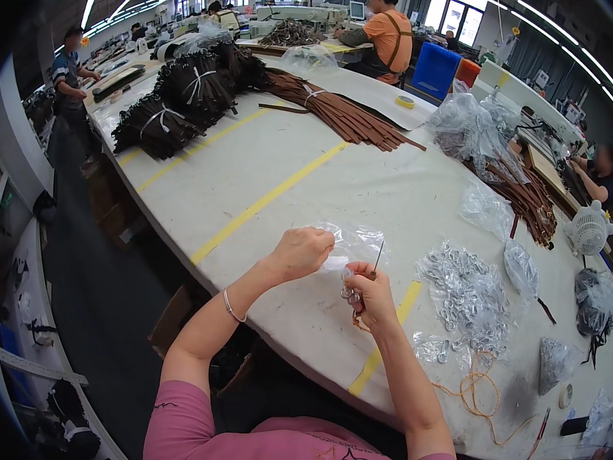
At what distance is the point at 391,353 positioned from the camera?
289 mm

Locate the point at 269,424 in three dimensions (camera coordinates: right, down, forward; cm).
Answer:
(-8.8, 41.1, 37.0)

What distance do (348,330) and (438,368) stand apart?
20.2 centimetres

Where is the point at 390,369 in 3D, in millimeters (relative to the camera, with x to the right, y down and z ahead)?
(120, 206, 286)

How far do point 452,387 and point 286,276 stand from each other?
0.39 metres

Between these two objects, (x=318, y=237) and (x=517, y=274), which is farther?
(x=517, y=274)

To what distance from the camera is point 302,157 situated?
2.107 feet

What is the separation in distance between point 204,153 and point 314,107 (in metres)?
0.41

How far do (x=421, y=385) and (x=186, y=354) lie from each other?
1.076 ft

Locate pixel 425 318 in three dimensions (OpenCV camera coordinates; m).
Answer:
(0.235, 0.177, 0.404)

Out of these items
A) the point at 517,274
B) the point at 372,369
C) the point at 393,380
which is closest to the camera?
the point at 393,380

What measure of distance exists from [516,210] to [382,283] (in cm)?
68.7

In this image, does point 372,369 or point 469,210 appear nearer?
point 372,369

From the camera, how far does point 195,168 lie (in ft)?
1.95

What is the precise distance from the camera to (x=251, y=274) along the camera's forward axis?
32.3 centimetres

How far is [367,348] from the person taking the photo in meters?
0.37

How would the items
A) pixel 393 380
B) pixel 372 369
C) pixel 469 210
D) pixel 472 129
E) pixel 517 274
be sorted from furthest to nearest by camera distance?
pixel 472 129 > pixel 469 210 > pixel 517 274 > pixel 372 369 > pixel 393 380

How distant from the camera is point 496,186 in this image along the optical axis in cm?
62.7

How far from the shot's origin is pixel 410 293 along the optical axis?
436mm

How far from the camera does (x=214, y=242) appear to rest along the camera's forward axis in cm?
46.5

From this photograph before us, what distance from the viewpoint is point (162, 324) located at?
569 mm

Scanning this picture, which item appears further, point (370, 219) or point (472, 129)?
point (472, 129)

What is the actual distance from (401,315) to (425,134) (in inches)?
27.44
